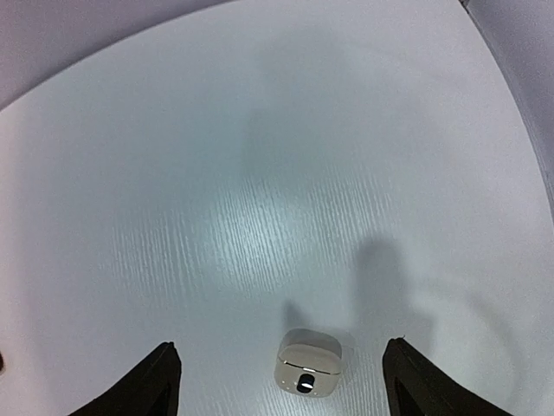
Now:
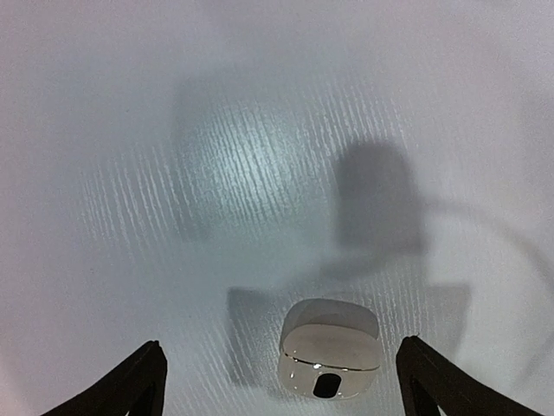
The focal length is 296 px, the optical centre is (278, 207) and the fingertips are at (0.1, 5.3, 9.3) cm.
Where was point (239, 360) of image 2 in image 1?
[241, 366]
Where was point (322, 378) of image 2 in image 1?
[302, 377]
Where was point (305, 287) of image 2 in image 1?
[296, 321]
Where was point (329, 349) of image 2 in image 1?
[309, 359]
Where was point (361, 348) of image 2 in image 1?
[329, 361]
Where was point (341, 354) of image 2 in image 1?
[317, 362]
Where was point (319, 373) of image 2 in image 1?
[301, 373]
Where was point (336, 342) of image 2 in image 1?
[314, 356]
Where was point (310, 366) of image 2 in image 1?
[296, 368]
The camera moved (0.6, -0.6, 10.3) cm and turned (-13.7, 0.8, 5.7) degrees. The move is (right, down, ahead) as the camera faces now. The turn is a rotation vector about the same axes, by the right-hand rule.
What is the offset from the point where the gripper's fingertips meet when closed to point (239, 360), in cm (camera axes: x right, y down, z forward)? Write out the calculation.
Same point in image 1: (241, 366)
Lens distortion: too large to triangulate
Estimated depth ≈ 16.0 cm
Right of the camera ≈ -2.3 cm
Down from the camera ≈ 9.2 cm
From the fingertips = (right, down, depth) - fingertips = (-2.3, 9.2, 16.0) - (0.1, 5.3, 9.3) = (-2.4, 3.9, 6.7) cm
Between the fingers? no
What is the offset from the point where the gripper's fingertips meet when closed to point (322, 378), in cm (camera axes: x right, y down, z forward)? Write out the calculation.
Same point in image 1: (302, 377)
Lens distortion: too large to triangulate
Estimated depth ≈ 13.1 cm
Right of the camera ≈ 2.2 cm
Down from the camera ≈ 8.6 cm
From the fingertips = (right, down, depth) - fingertips = (2.2, 8.6, 13.1) - (0.1, 5.3, 9.3) = (2.1, 3.3, 3.8) cm
Between the fingers? no
